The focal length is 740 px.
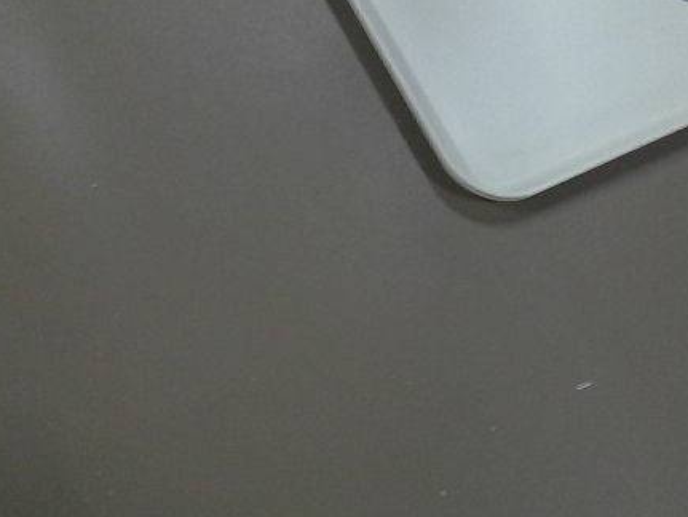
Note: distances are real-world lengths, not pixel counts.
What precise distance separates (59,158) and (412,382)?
189mm

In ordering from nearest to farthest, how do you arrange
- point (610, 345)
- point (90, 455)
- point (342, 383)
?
point (90, 455)
point (342, 383)
point (610, 345)

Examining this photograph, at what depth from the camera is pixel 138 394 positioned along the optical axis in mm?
317

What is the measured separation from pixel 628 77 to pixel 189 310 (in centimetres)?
26.7

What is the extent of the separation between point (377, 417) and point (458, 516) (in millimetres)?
56

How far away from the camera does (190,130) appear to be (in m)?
0.361

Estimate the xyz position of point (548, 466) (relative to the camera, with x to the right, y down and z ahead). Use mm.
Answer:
(93, 95, 330)

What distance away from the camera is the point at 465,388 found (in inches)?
13.26

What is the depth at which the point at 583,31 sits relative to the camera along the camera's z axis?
41.3cm

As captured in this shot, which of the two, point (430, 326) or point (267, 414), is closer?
point (267, 414)

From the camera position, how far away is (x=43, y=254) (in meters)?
0.332

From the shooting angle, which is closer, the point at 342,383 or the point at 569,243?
the point at 342,383

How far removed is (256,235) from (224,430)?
9.0 cm

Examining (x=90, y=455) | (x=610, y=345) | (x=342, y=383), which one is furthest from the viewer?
(x=610, y=345)

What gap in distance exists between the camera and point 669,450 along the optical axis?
34.0 centimetres

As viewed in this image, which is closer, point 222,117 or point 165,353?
point 165,353

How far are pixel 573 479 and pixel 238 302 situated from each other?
173mm

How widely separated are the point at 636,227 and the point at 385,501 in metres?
0.191

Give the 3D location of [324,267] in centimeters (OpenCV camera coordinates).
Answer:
(-0.9, 0.4, 34.7)

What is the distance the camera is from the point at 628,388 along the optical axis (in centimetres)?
34.8

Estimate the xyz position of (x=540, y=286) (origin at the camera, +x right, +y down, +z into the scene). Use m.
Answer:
(0.096, 0.014, 0.359)

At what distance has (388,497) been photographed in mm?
316

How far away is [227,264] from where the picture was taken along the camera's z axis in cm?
34.1
